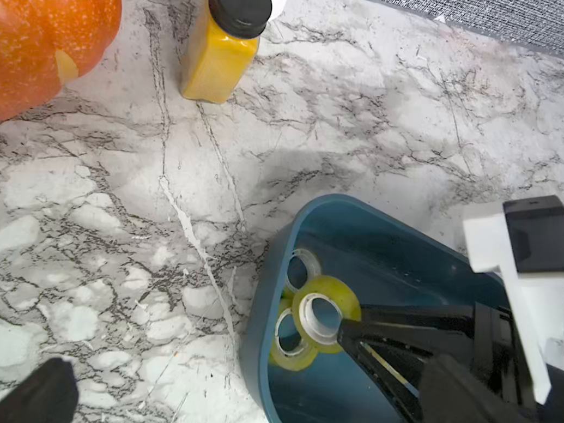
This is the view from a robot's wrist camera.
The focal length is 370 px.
The depth of the tape near (319,327) is 27.2 cm.
Taken left-right from the claw, the tape near (319,327) is located 5.8 cm right.
Seen from the wrist camera, the yellow bottle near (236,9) is offset from the fingertips by 0.3 cm left.
